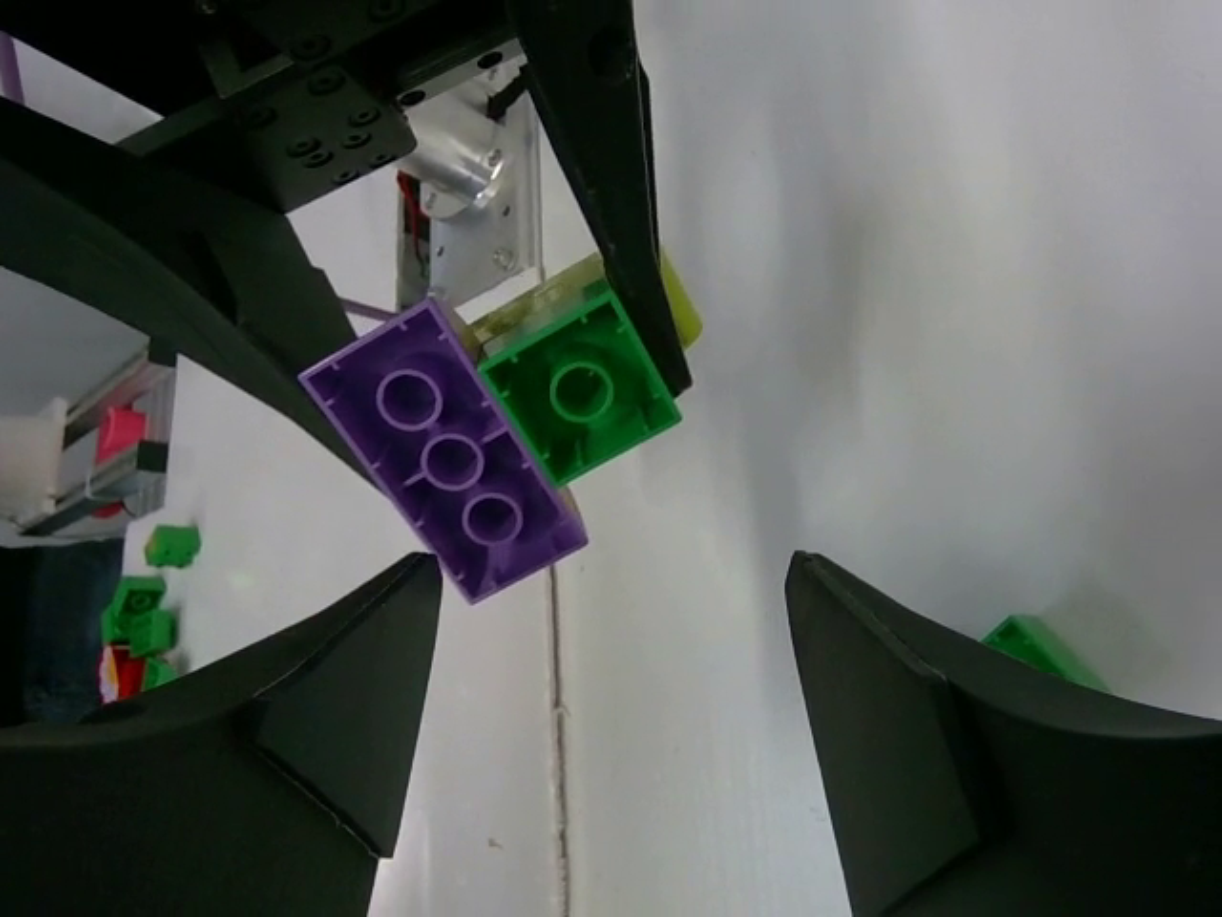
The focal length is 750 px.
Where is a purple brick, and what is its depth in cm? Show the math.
Position in the image: (405, 396)
Opposite edges: (365, 336), (525, 576)
Size in the image = √((525 - 365)² + (576 - 336)²) = 288 px
Actual size ≈ 6.4 cm
Depth = focal length · actual size / size in the image = 750 · 6.4 / 288 = 16.7 cm
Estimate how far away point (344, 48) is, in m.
0.134
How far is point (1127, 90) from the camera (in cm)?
23.2
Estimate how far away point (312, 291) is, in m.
0.176
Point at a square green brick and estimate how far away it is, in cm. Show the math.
Position in the image: (579, 383)
Opposite edges: (538, 315), (615, 456)
Size in the image = √((615 - 538)² + (456 - 315)²) = 161 px
Actual size ≈ 3.4 cm
Depth = focal length · actual size / size in the image = 750 · 3.4 / 161 = 15.8 cm
